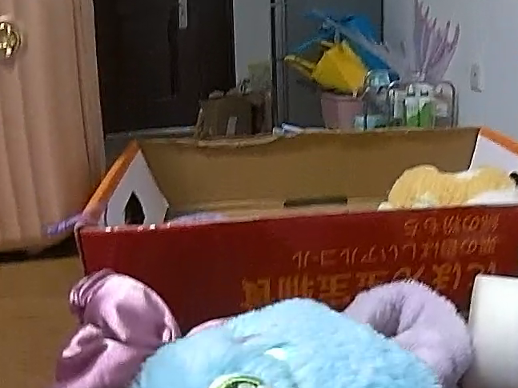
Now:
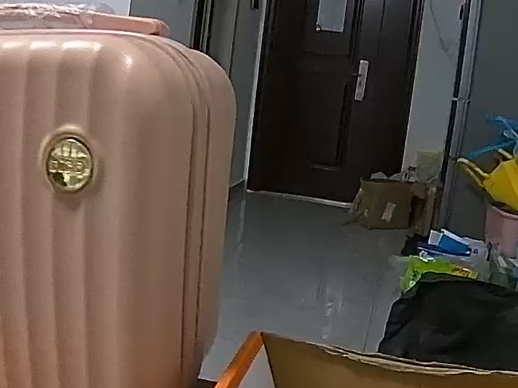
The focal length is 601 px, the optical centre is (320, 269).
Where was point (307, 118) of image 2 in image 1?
[137, 55]
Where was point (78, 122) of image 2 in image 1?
[7, 12]
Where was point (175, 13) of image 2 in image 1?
out of view
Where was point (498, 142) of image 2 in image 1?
[319, 34]
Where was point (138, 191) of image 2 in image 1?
[49, 46]
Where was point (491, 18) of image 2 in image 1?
out of view
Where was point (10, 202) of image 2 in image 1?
out of view
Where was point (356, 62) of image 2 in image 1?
out of view
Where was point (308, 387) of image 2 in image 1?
[177, 174]
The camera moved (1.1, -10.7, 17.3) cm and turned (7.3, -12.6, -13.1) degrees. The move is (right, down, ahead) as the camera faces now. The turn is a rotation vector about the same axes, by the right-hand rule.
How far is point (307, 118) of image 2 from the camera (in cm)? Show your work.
In image 1: (137, 55)
Lens distortion: too large to triangulate
Estimated depth ≈ 453.3 cm
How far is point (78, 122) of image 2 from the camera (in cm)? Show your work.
In image 1: (7, 12)
Lens distortion: too large to triangulate
Estimated depth ≈ 25.0 cm
